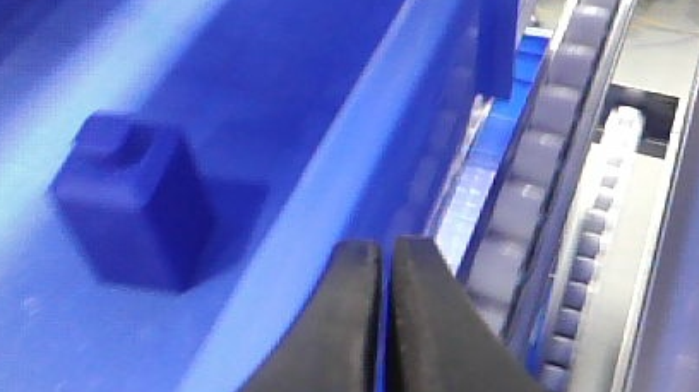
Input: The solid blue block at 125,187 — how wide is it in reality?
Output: Something like 72 mm.
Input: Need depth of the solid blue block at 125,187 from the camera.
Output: Roughly 341 mm.
